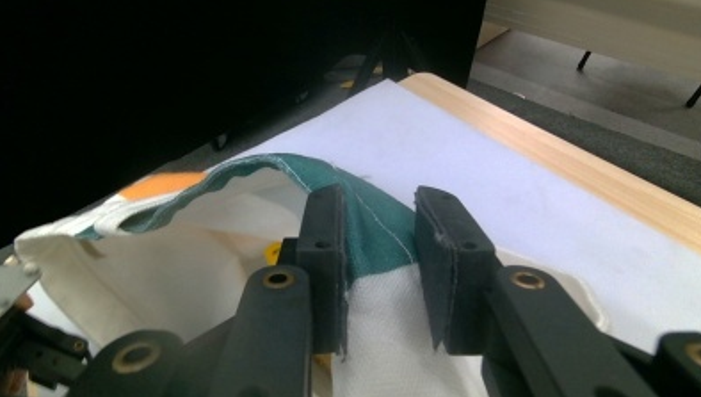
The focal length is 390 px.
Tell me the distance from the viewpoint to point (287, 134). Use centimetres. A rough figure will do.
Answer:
51 cm
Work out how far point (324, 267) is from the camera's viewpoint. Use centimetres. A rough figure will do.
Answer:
8 cm
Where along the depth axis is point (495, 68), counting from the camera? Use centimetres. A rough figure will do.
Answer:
172 cm
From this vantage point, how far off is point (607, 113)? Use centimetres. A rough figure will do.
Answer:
143 cm
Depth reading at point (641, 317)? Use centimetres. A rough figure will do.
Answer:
30 cm
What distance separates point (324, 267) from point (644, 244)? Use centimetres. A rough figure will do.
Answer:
37 cm
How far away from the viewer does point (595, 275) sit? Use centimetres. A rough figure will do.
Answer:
33 cm
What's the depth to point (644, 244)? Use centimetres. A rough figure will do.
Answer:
34 cm
